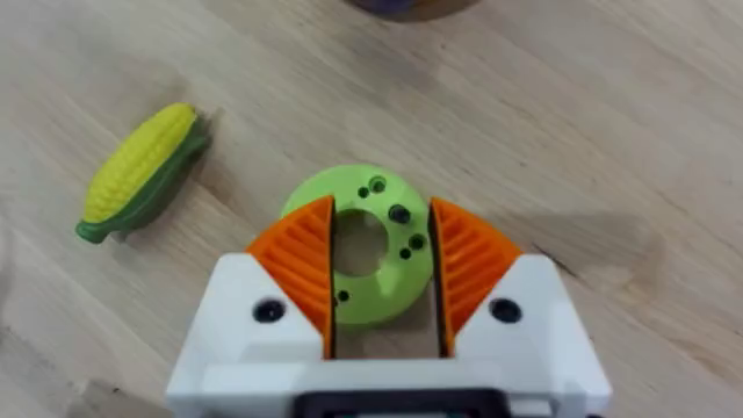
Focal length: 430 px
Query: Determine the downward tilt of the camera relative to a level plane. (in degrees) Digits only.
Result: 82
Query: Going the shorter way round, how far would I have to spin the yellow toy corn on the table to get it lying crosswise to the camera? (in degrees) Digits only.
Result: 51
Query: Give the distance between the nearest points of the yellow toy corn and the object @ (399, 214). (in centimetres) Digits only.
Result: 12
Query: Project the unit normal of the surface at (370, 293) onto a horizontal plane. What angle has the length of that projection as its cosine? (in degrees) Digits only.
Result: 89
